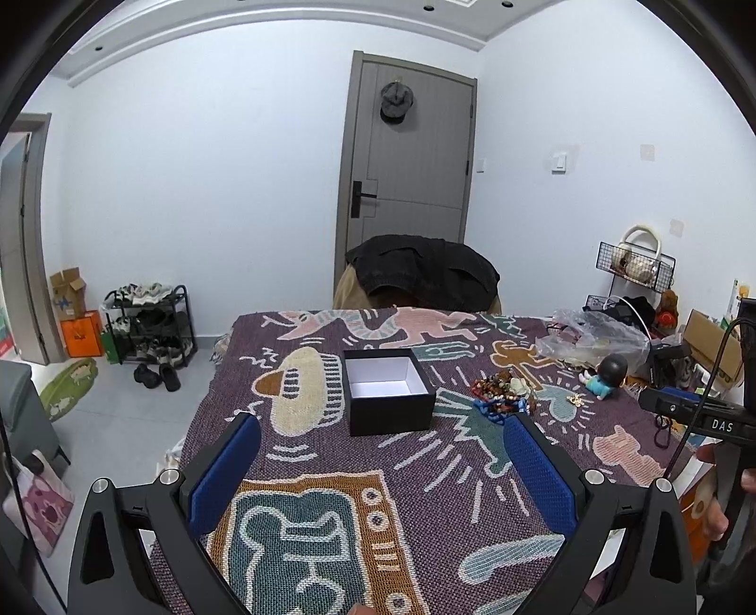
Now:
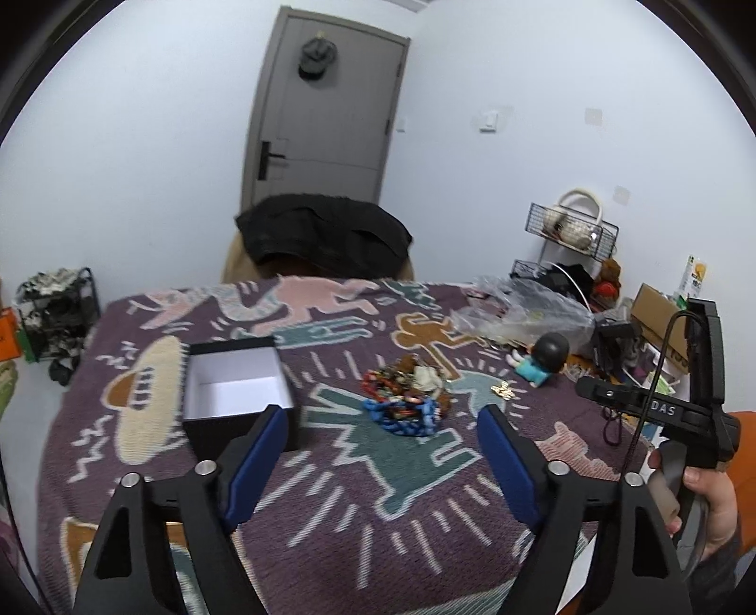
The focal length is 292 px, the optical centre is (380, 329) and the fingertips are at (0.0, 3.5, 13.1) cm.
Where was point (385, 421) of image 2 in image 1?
[490, 413]
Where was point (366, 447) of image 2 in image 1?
[477, 430]
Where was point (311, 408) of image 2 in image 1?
[435, 404]
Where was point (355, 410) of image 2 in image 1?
[467, 406]
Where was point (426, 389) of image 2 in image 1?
[519, 393]
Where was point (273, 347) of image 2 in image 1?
[409, 357]
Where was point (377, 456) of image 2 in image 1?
[485, 436]
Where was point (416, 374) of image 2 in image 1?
[512, 383]
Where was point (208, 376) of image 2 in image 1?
[356, 377]
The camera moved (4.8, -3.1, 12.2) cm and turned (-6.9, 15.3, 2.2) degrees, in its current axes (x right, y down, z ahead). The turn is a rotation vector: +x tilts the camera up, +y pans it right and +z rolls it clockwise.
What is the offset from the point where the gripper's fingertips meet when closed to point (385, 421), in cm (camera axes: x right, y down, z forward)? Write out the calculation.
In image 1: (490, 413)
Lens distortion: too large to triangulate
Estimated depth ~ 30.4 cm
Right of the camera ~ 0.6 cm
Down from the camera ~ 9.9 cm
From the fingertips = (right, down, depth) - fingertips = (0.6, 9.9, 30.4) - (0.0, 3.5, 13.1) = (0.6, 6.4, 17.3) cm
Would closing now pinch that exact spot? no
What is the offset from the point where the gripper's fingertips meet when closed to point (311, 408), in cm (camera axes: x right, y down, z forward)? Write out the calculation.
In image 1: (435, 404)
Lens distortion: too large to triangulate
Estimated depth ~ 31.2 cm
Right of the camera ~ -7.8 cm
Down from the camera ~ 8.9 cm
From the fingertips = (right, down, depth) - fingertips = (-7.8, 8.9, 31.2) - (0.0, 3.5, 13.1) = (-7.8, 5.4, 18.1) cm
Would closing now pinch that exact spot? no
